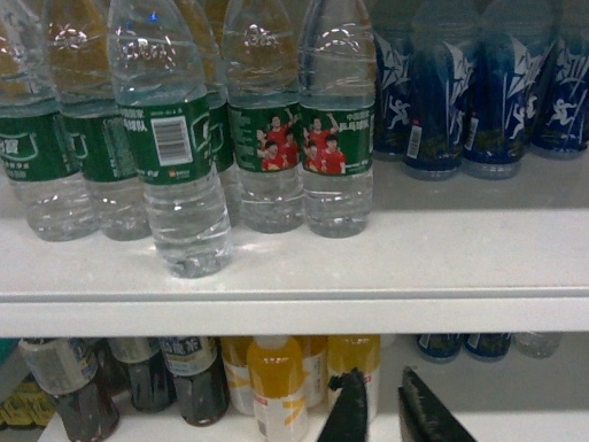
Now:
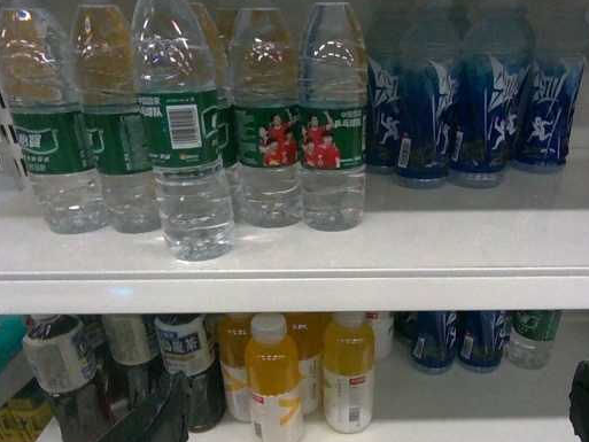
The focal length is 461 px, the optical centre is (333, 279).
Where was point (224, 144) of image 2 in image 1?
[218, 146]
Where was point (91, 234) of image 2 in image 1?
[80, 242]
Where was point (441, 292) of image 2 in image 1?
[452, 312]
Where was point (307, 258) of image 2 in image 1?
[310, 274]
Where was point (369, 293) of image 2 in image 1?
[376, 314]
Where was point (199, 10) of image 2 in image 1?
out of view
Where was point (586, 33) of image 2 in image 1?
out of view
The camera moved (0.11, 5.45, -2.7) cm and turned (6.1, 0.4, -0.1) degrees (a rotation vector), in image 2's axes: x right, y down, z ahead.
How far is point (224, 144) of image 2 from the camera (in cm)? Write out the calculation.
In image 1: (218, 146)
Lens distortion: small
With the camera's turn undone = (218, 146) rotated by (-6.1, -0.4, 0.1) degrees = (218, 197)
Shift in y = 197 − 144 = 53 px
Pixels from centre = 197 − 279 = -82 px
Depth = (focal length × move down − pixels from centre × move ahead) ÷ shift = (461 × 5.45 − (-82) × (-2.7)) ÷ 53 = (2512.45 − 221.4) ÷ 53 = 2291.05 ÷ 53 = 43.2 cm
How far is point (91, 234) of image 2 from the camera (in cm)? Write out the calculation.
In image 1: (80, 242)
Lens distortion: small
With the camera's turn undone = (80, 242) rotated by (-6.1, -0.4, 0.1) degrees = (77, 291)
Shift in y = 291 − 234 = 57 px
Pixels from centre = 291 − 279 = 12 px
Depth = (focal length × move down − pixels from centre × move ahead) ÷ shift = (461 × 5.45 − 12 × (-2.7)) ÷ 57 = (2512.45 − (-32.4)) ÷ 57 = 2544.85 ÷ 57 = 44.6 cm
